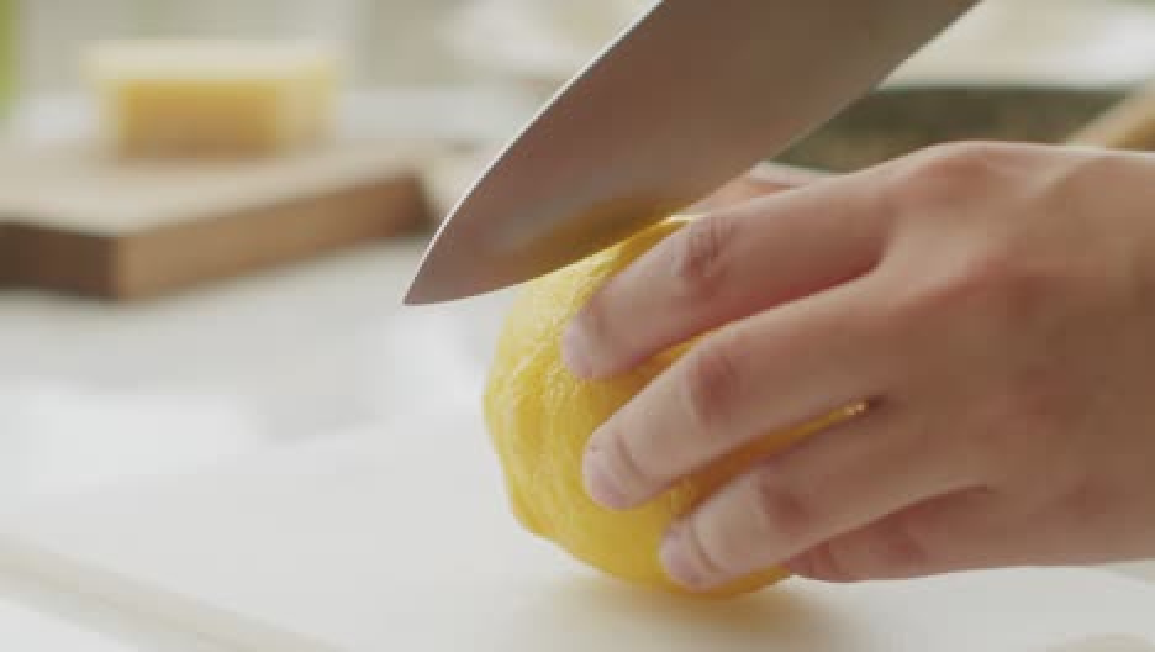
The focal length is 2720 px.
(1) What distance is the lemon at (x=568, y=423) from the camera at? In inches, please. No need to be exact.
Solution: Somewhere near 21 in.
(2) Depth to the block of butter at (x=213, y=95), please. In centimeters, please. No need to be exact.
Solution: I'd say 100 cm.
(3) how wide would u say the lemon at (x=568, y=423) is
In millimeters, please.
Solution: Best guess: 63 mm.
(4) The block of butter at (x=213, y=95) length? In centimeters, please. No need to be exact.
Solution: 9 cm, roughly.
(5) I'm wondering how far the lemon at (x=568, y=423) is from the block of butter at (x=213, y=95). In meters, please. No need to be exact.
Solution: About 0.51 m.
